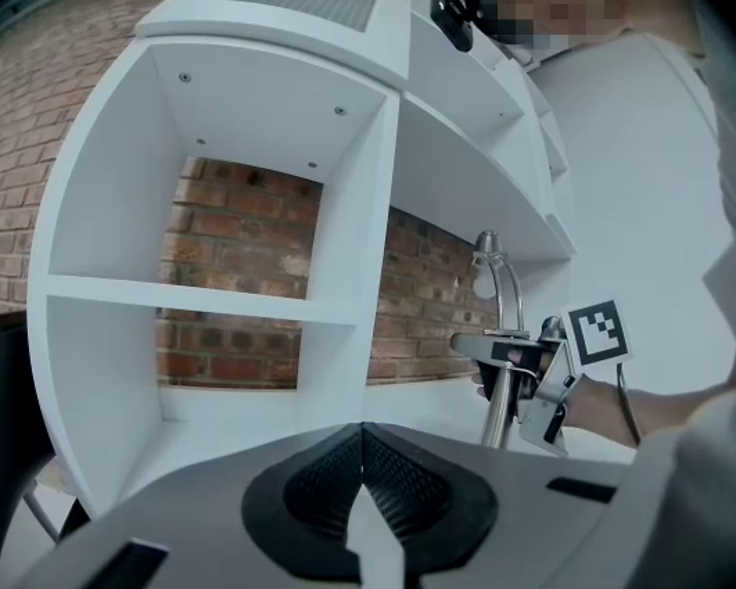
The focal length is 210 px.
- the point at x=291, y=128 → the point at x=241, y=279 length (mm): 285
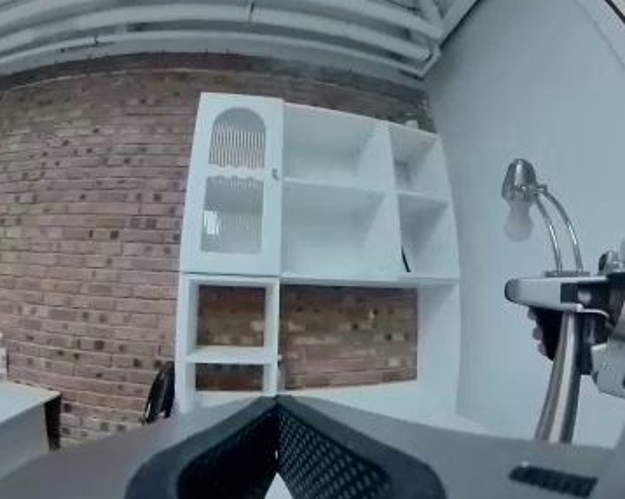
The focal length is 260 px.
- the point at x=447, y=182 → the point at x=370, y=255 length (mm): 448
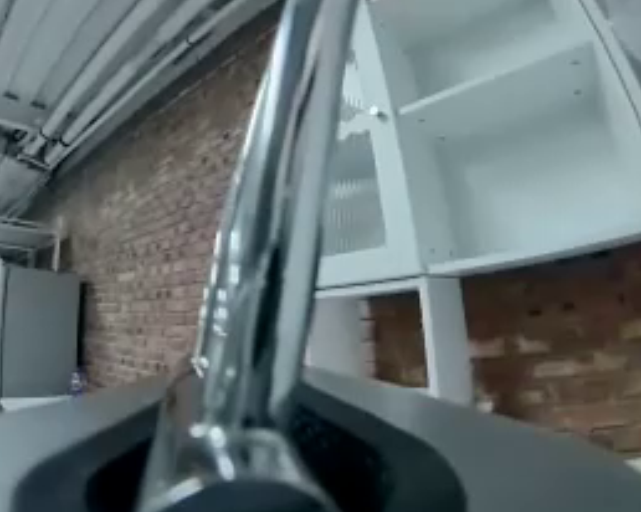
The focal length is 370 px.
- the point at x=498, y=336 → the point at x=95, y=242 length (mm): 2400
